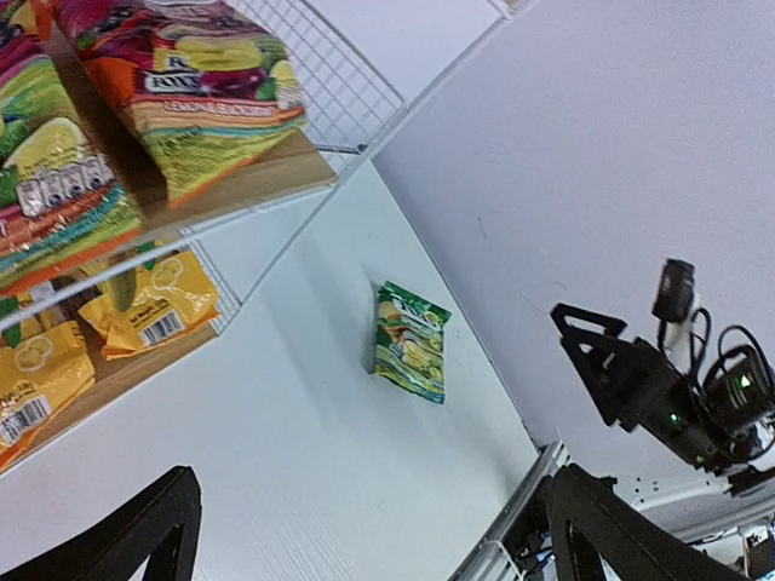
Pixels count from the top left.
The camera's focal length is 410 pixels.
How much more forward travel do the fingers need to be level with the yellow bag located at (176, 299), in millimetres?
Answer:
244
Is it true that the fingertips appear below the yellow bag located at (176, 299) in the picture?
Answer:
yes
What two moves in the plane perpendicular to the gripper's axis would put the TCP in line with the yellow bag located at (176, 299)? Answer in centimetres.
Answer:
18.1 left and 7.3 down
